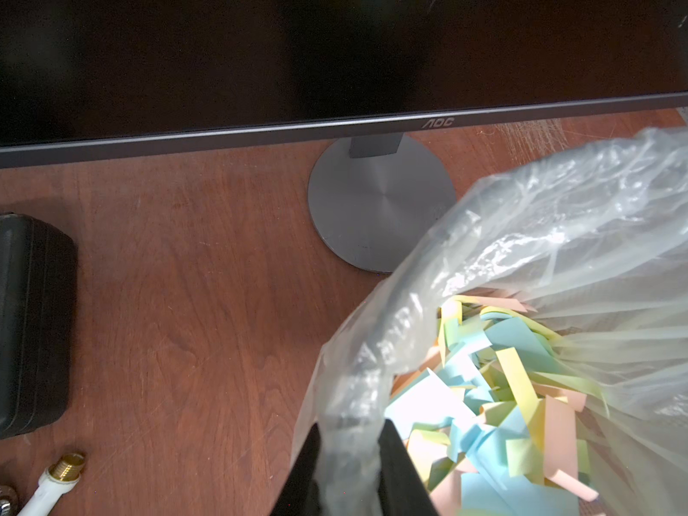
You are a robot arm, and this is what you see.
In this picture, how far from the camera is the pale yellow sticky note seen at (525, 396), in meters?
Answer: approximately 0.177 m
Horizontal alignment with the pale yellow sticky note seen at (525, 396) requires moving which way, left or right?
Answer: right
How long is a straight line from the fingertips to the black plastic case seen at (12, 259), in meters?
Answer: approximately 0.341 m
